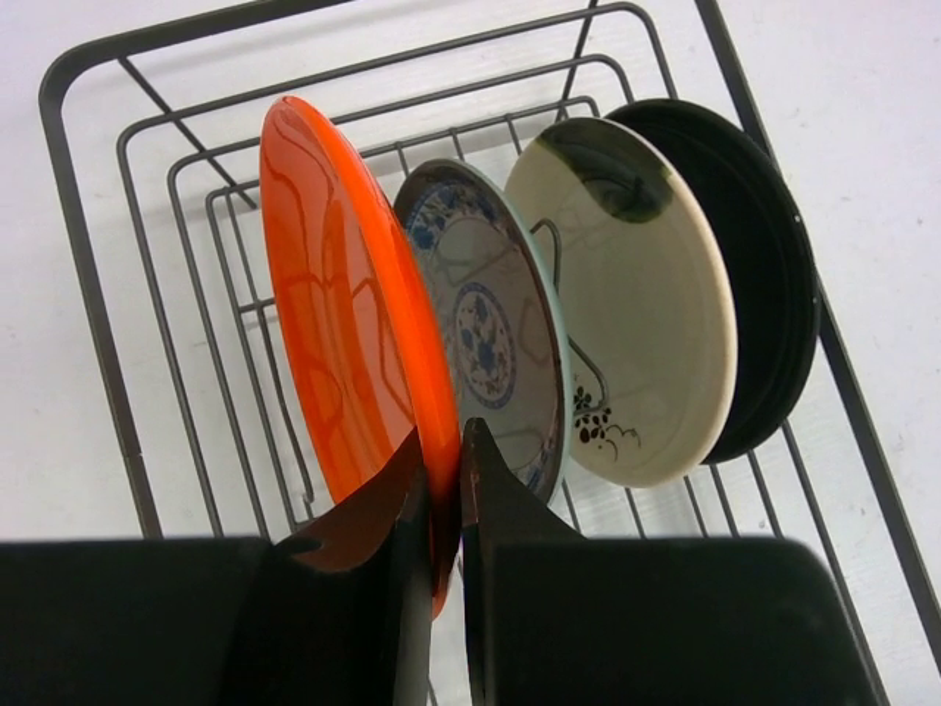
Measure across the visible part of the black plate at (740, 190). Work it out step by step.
True size ≈ 11.6 cm
Opposite edges: (687, 103), (777, 425)
Size in pixels = √((777 − 687)² + (425 − 103)²) = 334 px
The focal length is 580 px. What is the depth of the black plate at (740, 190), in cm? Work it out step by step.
Depth = focal length × true size / size in pixels = 580 × 11.6 / 334 = 20.1 cm
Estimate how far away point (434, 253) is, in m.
0.258
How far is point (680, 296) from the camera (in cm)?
19.1
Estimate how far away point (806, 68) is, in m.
0.347
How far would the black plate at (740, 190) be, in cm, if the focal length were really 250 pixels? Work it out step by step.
Depth = focal length × true size / size in pixels = 250 × 11.6 / 334 = 8.7 cm
